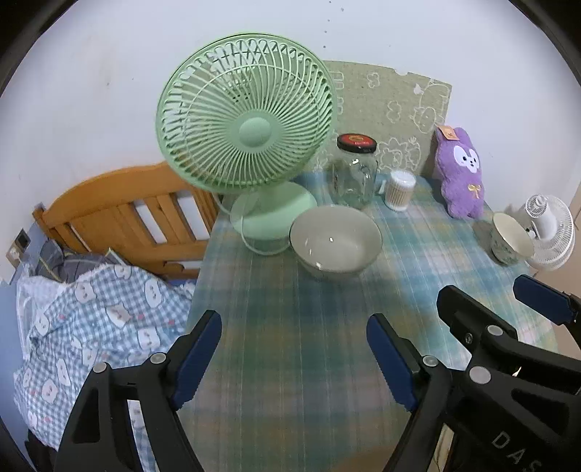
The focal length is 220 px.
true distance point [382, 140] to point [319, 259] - 0.337 m
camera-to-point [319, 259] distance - 0.329 m
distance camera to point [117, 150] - 0.403 m
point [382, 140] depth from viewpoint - 0.440 m
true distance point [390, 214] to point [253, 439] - 0.450 m
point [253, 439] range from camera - 0.190 m
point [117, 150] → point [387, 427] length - 0.775 m
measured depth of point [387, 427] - 0.187 m
